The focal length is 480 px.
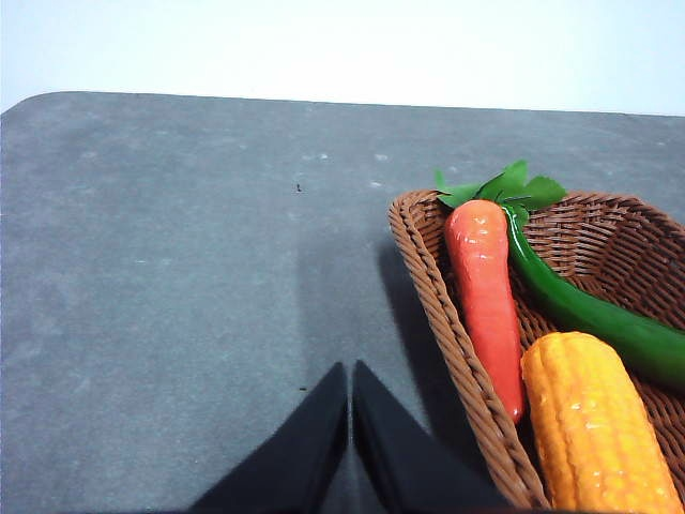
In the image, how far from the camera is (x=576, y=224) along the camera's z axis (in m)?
0.358

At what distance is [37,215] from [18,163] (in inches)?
4.69

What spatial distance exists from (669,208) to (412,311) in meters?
0.341

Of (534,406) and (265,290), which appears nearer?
(534,406)

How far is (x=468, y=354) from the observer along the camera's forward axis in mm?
210

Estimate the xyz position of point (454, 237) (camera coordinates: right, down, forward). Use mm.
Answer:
(61, -12, 304)

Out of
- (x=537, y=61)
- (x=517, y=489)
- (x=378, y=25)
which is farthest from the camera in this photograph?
(x=537, y=61)

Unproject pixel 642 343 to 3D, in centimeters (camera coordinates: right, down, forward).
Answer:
(15.5, 4.7, 26.5)

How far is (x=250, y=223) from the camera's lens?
1.360ft

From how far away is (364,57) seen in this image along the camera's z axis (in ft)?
2.270

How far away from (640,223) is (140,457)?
344 millimetres

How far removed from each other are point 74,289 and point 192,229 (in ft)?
0.329

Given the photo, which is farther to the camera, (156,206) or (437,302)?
(156,206)

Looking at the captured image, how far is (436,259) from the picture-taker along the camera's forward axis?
32.8cm

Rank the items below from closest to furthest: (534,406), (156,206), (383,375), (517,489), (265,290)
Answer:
(517,489) < (534,406) < (383,375) < (265,290) < (156,206)

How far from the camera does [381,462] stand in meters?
0.080

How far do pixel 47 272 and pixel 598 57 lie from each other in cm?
76.4

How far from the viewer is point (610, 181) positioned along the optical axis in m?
0.549

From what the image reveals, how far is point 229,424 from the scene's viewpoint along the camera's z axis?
0.811 ft

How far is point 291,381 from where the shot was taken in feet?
0.896

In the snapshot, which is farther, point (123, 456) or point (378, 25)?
point (378, 25)

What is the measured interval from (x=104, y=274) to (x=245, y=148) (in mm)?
255

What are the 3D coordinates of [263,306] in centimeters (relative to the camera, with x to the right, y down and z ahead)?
(-6.2, 3.4, 32.6)
